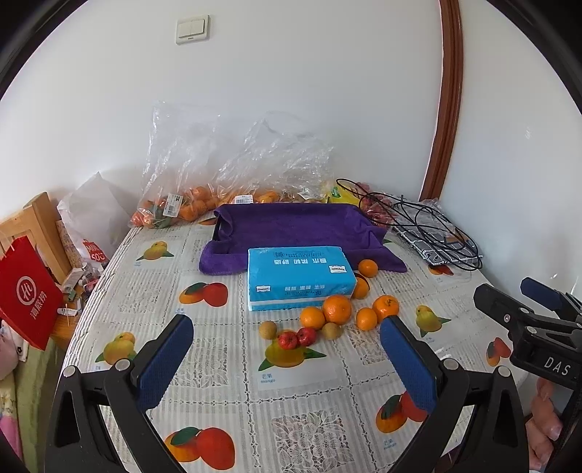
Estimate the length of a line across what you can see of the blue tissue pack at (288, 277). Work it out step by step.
Physical span ≈ 15.2 cm
Opposite edges: (248, 279), (354, 274)
Span in the image = √((354 − 248)² + (279 − 274)²) = 106 px
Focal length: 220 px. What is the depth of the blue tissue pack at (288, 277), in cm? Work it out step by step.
Distance = focal length × physical span ÷ span in the image = 220 × 15.2 ÷ 106 = 31.5 cm
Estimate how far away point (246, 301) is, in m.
0.340
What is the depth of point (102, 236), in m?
0.465
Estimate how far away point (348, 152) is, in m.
0.618
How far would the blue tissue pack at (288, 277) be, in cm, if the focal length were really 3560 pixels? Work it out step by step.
Distance = focal length × physical span ÷ span in the image = 3560 × 15.2 ÷ 106 = 510.5 cm
